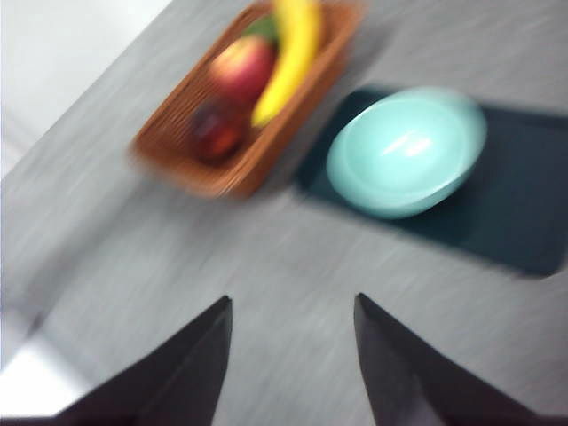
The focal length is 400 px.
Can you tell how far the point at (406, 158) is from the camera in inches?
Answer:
About 15.9 in.
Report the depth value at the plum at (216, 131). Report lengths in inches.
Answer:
About 18.3 in.
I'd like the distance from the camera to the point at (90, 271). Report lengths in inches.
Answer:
Approximately 19.3 in.
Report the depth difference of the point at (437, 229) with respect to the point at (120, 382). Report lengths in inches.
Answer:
Something like 11.1 in.
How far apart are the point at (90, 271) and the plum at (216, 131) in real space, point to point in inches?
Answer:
My estimate is 9.1 in.
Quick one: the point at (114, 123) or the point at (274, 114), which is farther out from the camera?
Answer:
Looks like the point at (114, 123).
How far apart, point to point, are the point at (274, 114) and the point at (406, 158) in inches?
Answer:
My estimate is 6.2 in.
